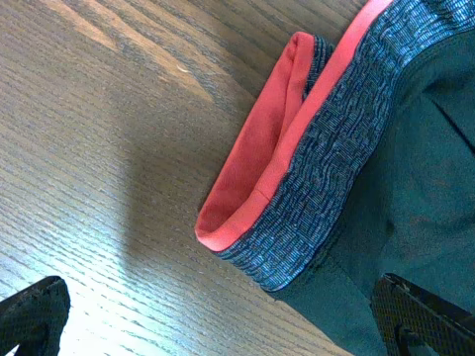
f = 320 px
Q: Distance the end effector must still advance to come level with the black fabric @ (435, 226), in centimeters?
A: I'd say 9.2 cm.
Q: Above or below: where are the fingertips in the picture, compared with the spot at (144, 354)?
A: The fingertips appear above the spot at (144, 354) in the picture.
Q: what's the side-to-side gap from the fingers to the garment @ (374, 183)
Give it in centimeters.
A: It's 9.2 cm to the right.
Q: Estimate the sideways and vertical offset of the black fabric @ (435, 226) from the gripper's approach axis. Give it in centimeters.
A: The in-plane displacement from the gripper axis to the black fabric @ (435, 226) amounts to 13.2 cm to the right and 4.1 cm down.
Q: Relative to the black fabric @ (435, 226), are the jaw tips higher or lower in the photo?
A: The jaw tips are lower in the photo.
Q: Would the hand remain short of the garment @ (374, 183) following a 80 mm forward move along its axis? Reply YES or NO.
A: YES.
